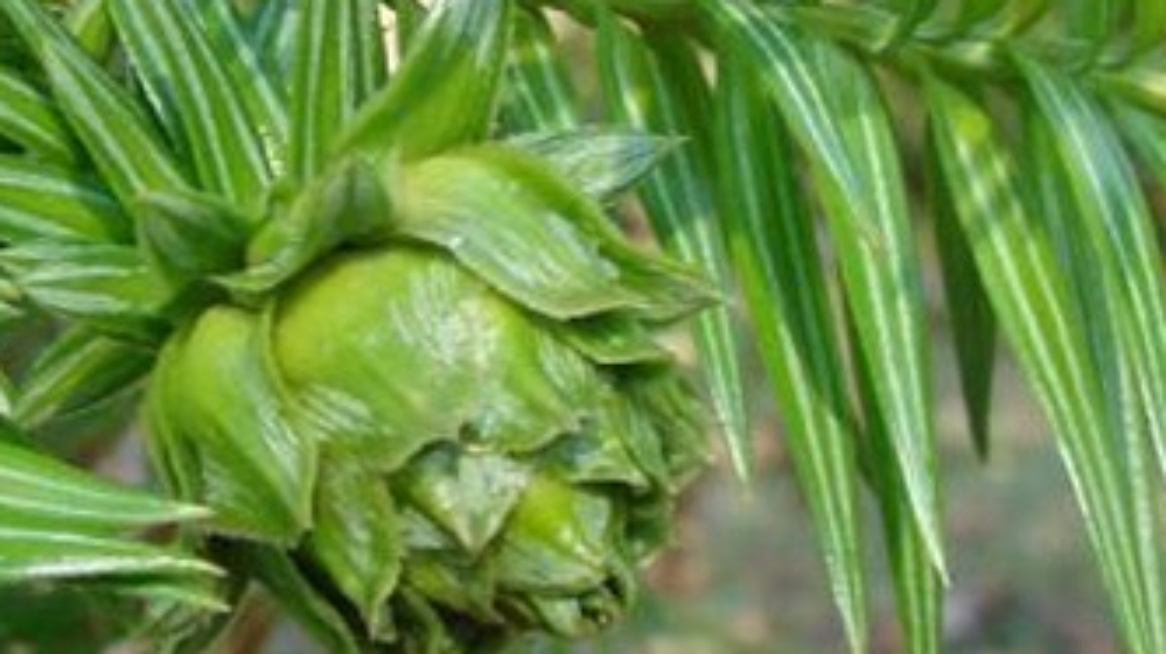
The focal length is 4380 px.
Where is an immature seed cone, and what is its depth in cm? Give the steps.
Location: (435, 414)
Edge pixels: (190, 498), (695, 302)
Span in the image = sqrt((695 - 190)^2 + (498 - 302)^2) = 542 px
True span: about 3.0 cm
Distance from the camera = focal length * true span / span in the image = 4380 * 3.0 / 542 = 24.2 cm
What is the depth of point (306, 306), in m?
0.244
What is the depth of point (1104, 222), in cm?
27.9
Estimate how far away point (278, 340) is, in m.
0.244
